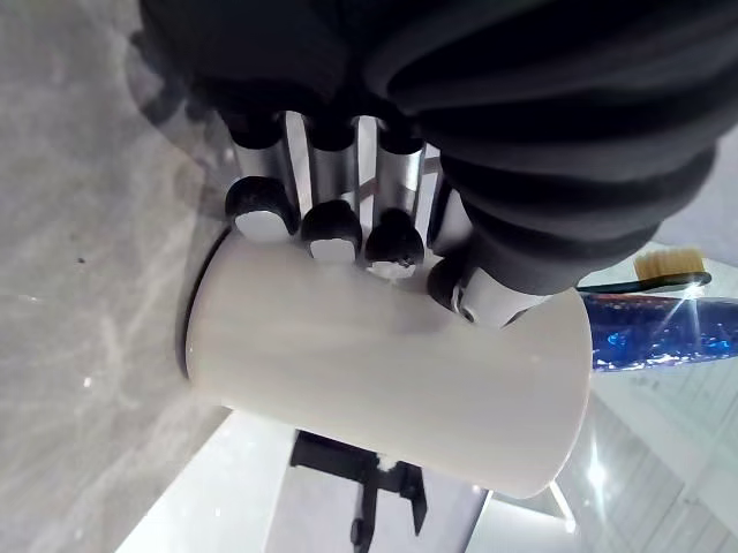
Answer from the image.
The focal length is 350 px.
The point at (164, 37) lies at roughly 6 cm from the camera.
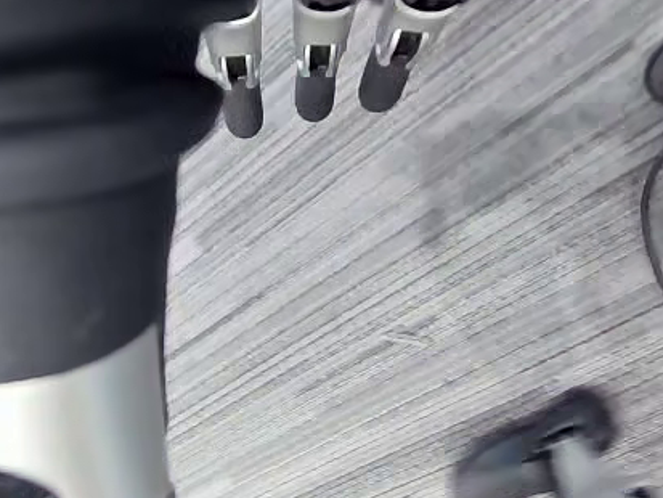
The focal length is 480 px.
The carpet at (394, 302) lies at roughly 60 cm from the camera.
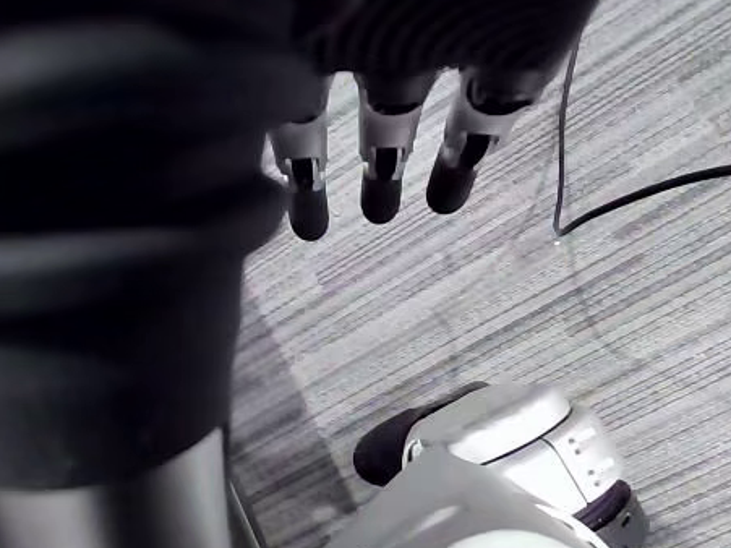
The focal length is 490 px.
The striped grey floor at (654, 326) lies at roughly 58 cm from the camera.
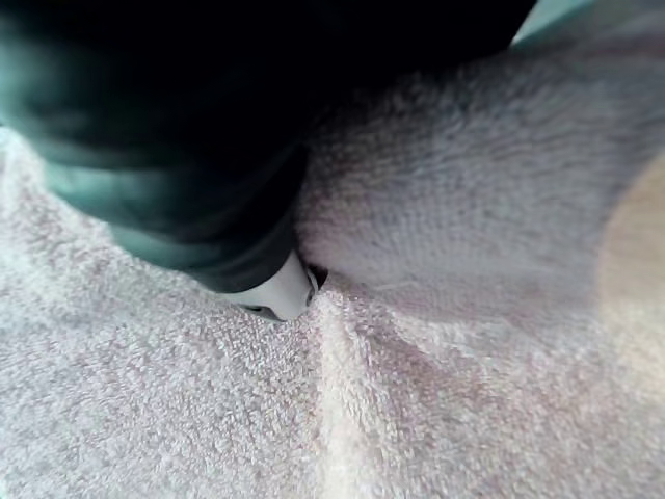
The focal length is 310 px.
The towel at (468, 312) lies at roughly 12 cm from the camera.
